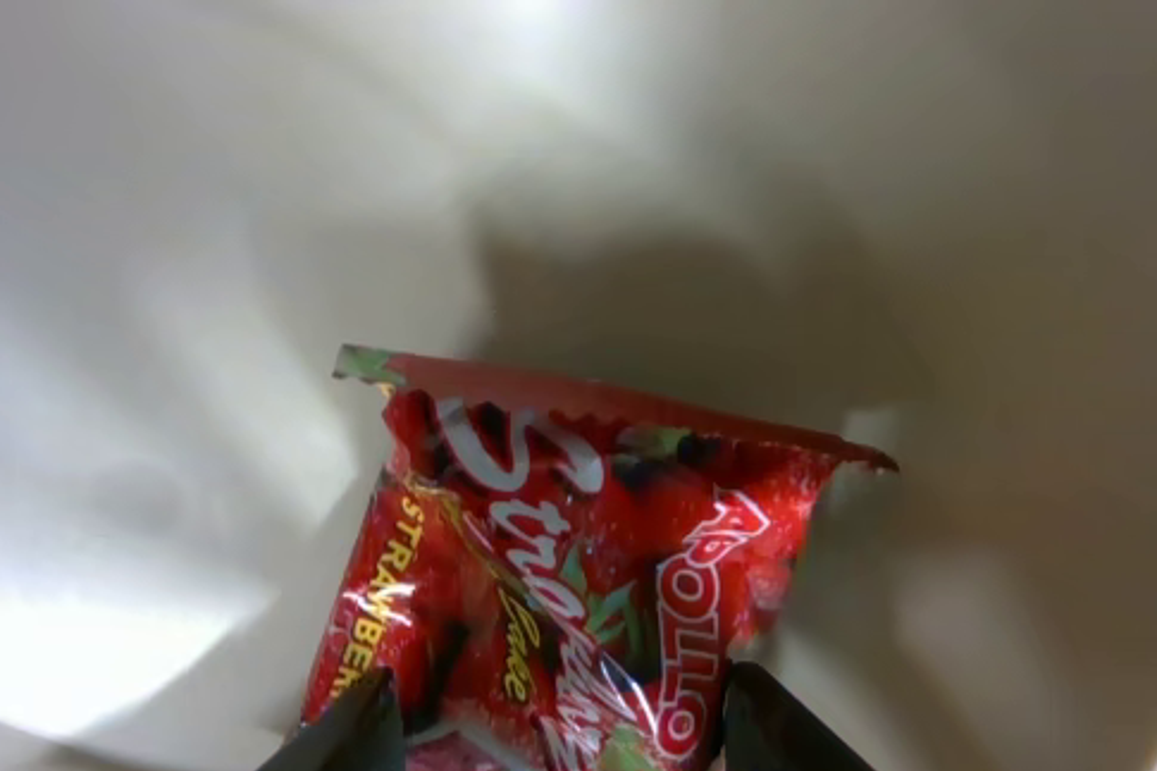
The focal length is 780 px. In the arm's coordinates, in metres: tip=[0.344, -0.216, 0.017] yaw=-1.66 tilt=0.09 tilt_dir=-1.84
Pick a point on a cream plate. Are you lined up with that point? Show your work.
Cream plate: pixel (89, 359)
Spot straight below the gripper: (562, 706)
Error right in the picture ≈ -0.055 m
Error up in the picture ≈ 0.039 m
Picture right, in the arm's axes = (cos(yaw), sin(yaw)) = (cos(-1.66), sin(-1.66)) = (-0.089, -0.996)
Picture up, in the arm's axes = (-sin(yaw), cos(yaw)) = (0.996, -0.089)
Move = error right · picture right + error up · picture up = -0.055 · (-0.089, -0.996) + 0.039 · (0.996, -0.089) = (0.044, 0.051) m
Target = tip + move = (0.344, -0.216) + (0.044, 0.051) = (0.388, -0.165) m
Distance to move = √(0.044² + 0.051²) = 0.067 m
Lined up (within 0.02 m)? 0.067 ≥ 0.02, so no
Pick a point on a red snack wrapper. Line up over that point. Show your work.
Red snack wrapper: pixel (568, 595)
Spot straight below the gripper: (562, 706)
Error right in the picture ≈ 0.000 m
Error up in the picture ≈ 0.023 m
Picture right, in the arm's axes = (cos(yaw), sin(yaw)) = (cos(-1.66), sin(-1.66)) = (-0.089, -0.996)
Picture up, in the arm's axes = (-sin(yaw), cos(yaw)) = (0.996, -0.089)
Move = error right · picture right + error up · picture up = 0.000 · (-0.089, -0.996) + 0.023 · (0.996, -0.089) = (0.023, -0.002) m
Target = tip + move = (0.344, -0.216) + (0.023, -0.002) = (0.367, -0.218) m
Distance to move = √(0.023² + (-0.002)²) = 0.023 m
Lined up before the move (within 0.02 m)? 0.023 ≥ 0.02, so no
